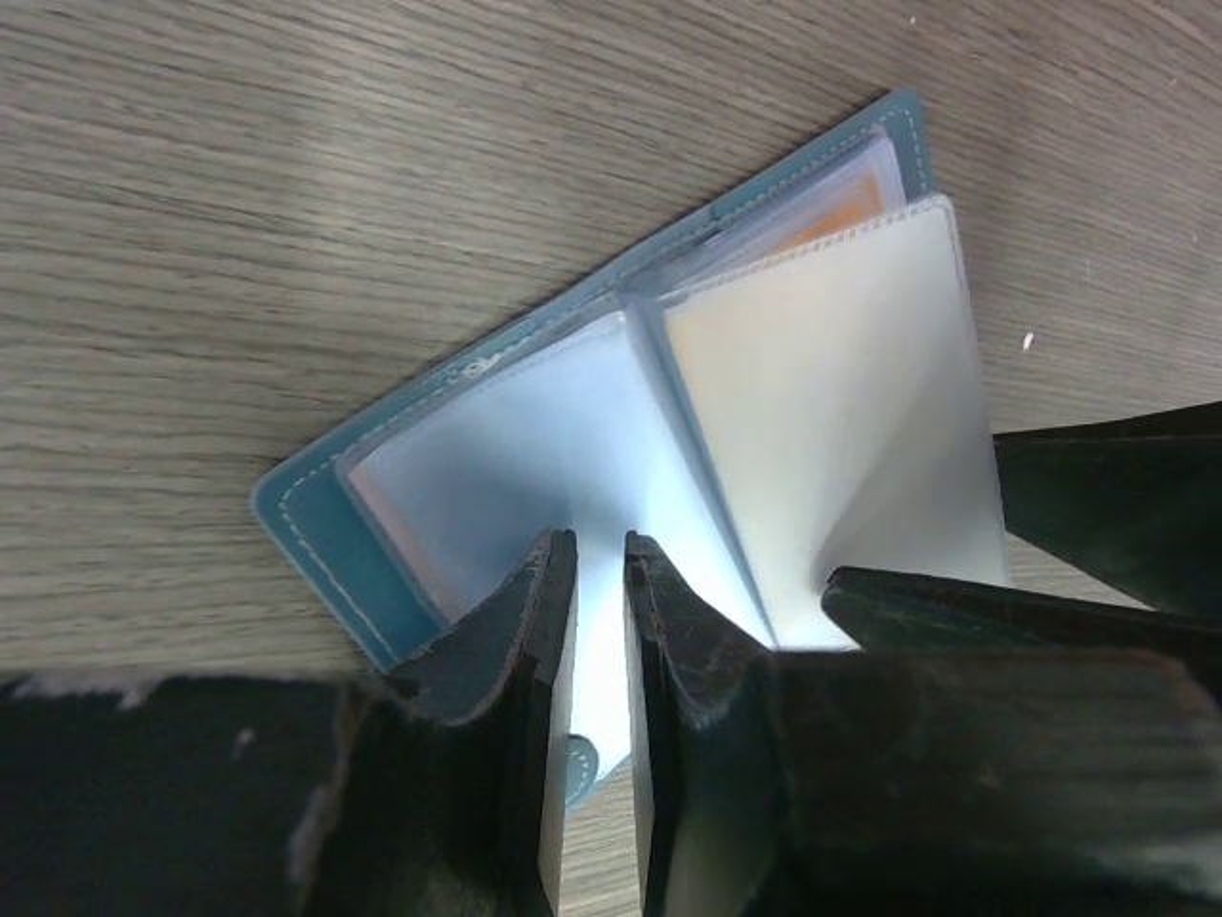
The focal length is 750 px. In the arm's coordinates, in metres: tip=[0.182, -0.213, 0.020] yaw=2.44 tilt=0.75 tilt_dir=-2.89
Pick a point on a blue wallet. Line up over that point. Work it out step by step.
Blue wallet: pixel (308, 501)
Going straight down, the gripper lands at: (596, 554)
Error right in the image: about -0.051 m
Error up in the image: about 0.016 m
Image right, in the arm's axes = (cos(yaw), sin(yaw)) = (cos(2.44), sin(2.44)) = (-0.764, 0.645)
Image up, in the arm's axes = (-sin(yaw), cos(yaw)) = (-0.645, -0.764)
Move = error right * image right + error up * image up = -0.051 * (-0.764, 0.645) + 0.016 * (-0.645, -0.764) = (0.029, -0.045) m
New position = tip + move = (0.182, -0.213) + (0.029, -0.045) = (0.211, -0.258) m
Distance to move = sqrt(0.029^2 + (-0.045)^2) = 0.054 m
Already lined up (within 0.02 m)? 0.054 >= 0.02, so no
